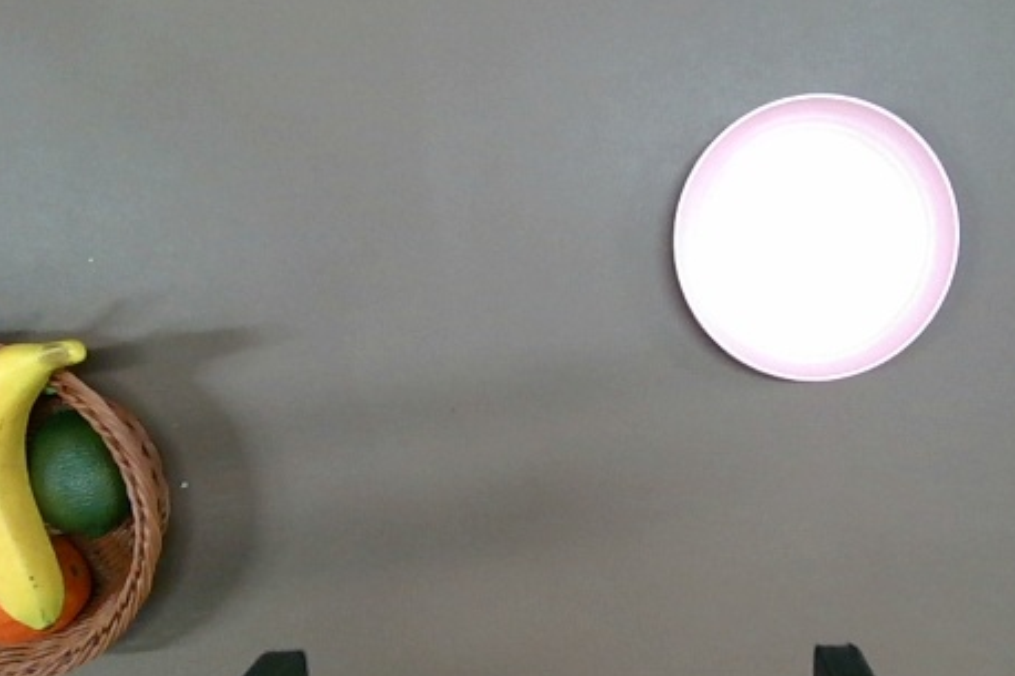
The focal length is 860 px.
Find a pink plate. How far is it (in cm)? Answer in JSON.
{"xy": [816, 236], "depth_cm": 60.0}
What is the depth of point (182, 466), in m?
0.64
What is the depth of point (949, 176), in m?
0.60
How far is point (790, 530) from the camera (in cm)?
63.8
